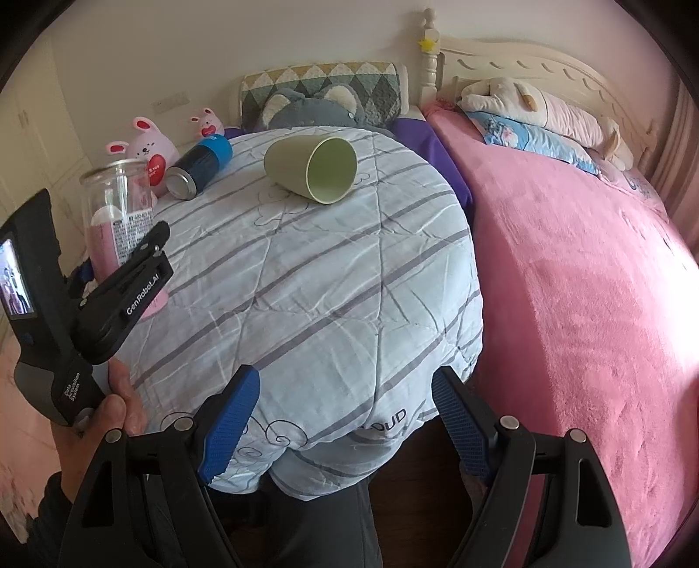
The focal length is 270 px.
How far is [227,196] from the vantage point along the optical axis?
328mm

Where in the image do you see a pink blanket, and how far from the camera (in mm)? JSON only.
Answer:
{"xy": [568, 262], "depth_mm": 423}

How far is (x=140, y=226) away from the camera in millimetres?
162

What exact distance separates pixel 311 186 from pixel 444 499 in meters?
0.89

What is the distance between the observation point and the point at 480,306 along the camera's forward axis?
0.950 feet

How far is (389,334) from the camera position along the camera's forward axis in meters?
0.20

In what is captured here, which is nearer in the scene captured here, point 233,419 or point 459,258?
point 233,419

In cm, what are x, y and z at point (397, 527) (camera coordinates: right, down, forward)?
(16.1, 68.2, 58.1)

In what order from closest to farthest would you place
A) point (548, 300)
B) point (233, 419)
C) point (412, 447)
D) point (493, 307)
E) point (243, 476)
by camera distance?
point (233, 419)
point (243, 476)
point (548, 300)
point (493, 307)
point (412, 447)

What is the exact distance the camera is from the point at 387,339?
0.20 metres

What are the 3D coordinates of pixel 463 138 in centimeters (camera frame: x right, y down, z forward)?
(41.9, -56.5, 75.3)

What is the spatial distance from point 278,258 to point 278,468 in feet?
0.82

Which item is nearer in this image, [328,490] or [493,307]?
[328,490]

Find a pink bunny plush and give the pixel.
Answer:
[151,153]

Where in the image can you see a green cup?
(313, 168)

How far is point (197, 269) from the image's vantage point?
25.0 cm

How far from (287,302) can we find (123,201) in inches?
6.38

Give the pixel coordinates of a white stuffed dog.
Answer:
[546, 109]

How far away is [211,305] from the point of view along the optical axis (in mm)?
222

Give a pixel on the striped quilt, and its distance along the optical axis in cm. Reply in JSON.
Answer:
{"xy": [315, 280], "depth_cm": 22.8}

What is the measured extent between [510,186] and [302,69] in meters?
0.94

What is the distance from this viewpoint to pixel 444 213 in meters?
0.28
